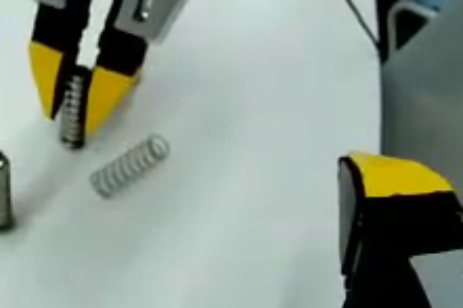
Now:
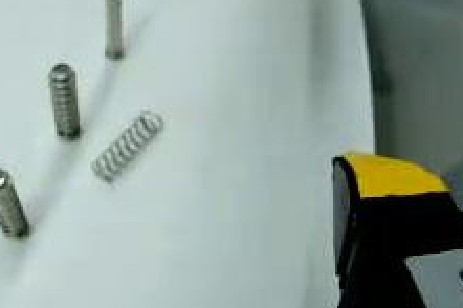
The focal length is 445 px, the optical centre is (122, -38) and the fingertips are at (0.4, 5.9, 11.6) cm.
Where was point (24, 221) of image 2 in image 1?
[13, 216]
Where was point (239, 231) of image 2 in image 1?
[231, 267]
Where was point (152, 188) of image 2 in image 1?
[151, 210]
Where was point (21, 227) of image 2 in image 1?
[10, 222]
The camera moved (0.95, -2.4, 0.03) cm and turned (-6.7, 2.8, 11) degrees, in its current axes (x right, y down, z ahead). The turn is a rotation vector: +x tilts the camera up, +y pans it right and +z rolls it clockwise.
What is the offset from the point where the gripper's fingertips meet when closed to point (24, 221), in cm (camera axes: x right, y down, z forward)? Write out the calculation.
In image 1: (13, 216)
Lens distortion: significant, but it mostly cancels in the depth
With the camera's turn undone = (13, 216) rotated by (6.7, -2.8, -11) degrees = (40, 170)
Parallax in y = 170 - 221 = -51 px
Pixels from centre = 170 - (-38) = 208 px
Depth = (focal length * move down - pixels from centre * move ahead) / parallax = (445 * (-2.4) - 208 * 0.03) / (-51) = (-1068 - 6.24) / (-51) = -1074.24 / (-51) = 21.1 cm
Right of the camera: about -5.5 cm
Down from the camera: about 14.2 cm
Offset = (right, down, depth) - fingertips = (-5.5, 14.2, 21.1) - (0.4, 5.9, 11.6) = (-5.9, 8.3, 9.5) cm
Between the fingers? no
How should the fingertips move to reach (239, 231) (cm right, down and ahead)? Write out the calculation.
In image 1: (231, 267)
Lens distortion: too large to triangulate
Depth: about 20.9 cm
Right of the camera: about 6.5 cm
Down from the camera: about 15.0 cm
Offset = (right, down, depth) - fingertips = (6.5, 15.0, 20.9) - (0.4, 5.9, 11.6) = (6.1, 9.1, 9.3) cm
Between the fingers? no
